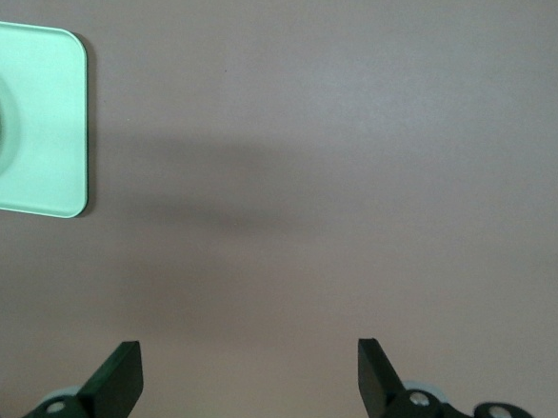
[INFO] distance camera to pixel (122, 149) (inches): 20.8
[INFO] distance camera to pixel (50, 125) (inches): 20.7
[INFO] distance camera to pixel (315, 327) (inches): 22.6
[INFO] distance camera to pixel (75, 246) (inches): 22.4
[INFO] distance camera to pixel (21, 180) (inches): 21.6
